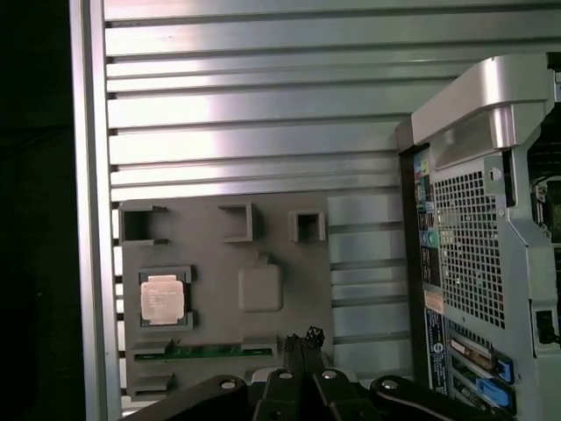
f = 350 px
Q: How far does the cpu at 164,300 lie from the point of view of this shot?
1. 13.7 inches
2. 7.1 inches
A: 1
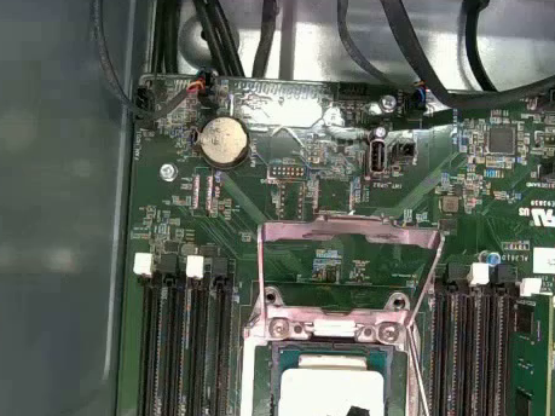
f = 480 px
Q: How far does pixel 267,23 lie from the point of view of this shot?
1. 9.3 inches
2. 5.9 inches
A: 1
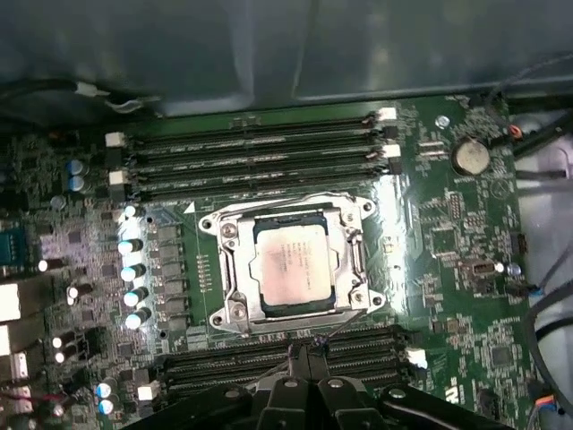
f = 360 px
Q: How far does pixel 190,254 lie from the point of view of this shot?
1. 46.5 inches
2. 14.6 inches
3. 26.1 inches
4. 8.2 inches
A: 4
